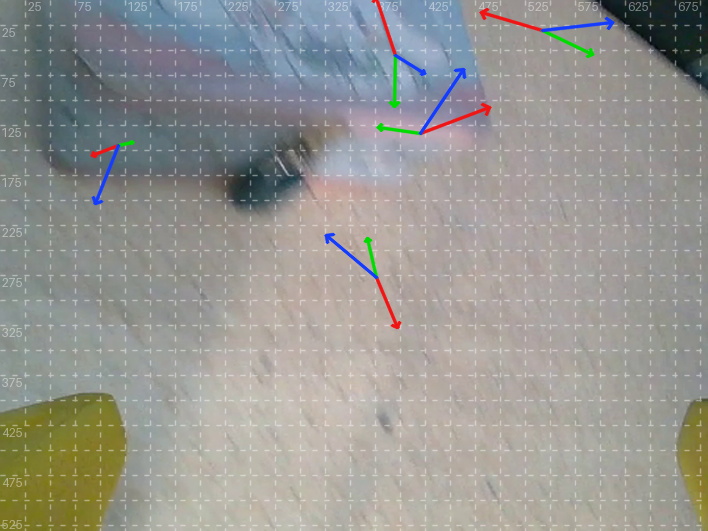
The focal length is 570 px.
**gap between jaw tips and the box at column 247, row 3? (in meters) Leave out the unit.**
0.159

